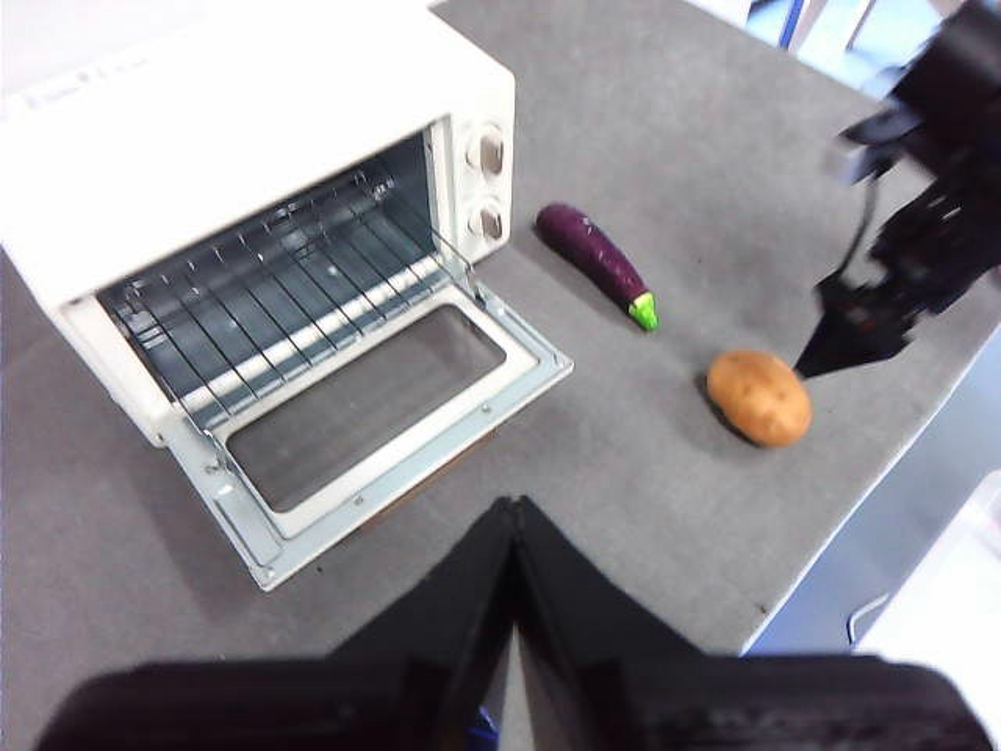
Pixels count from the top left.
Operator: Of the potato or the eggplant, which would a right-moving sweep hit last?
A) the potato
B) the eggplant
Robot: A
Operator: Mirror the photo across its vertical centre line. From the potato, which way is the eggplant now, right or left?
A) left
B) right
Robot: B
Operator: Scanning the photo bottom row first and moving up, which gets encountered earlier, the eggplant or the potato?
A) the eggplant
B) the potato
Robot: B
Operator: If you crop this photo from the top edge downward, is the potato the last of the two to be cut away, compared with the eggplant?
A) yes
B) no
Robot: A
